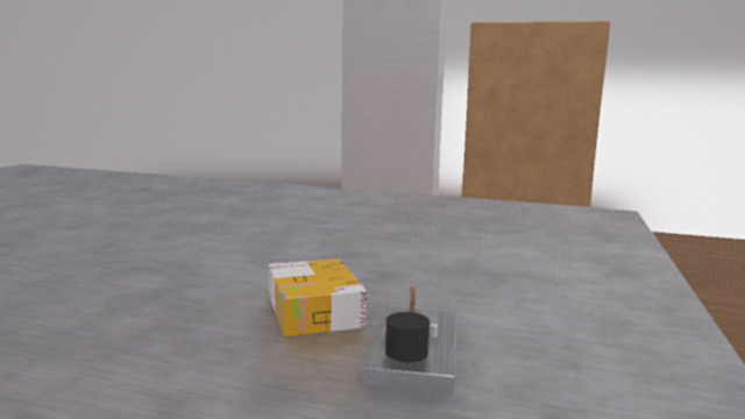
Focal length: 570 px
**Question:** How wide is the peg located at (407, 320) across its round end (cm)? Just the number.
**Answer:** 3.2

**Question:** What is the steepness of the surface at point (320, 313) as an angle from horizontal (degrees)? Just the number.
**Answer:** 90

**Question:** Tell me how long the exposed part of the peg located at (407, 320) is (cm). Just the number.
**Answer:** 2.5

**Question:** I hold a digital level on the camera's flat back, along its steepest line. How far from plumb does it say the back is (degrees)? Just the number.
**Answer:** 13

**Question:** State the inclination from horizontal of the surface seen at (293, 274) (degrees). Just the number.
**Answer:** 0

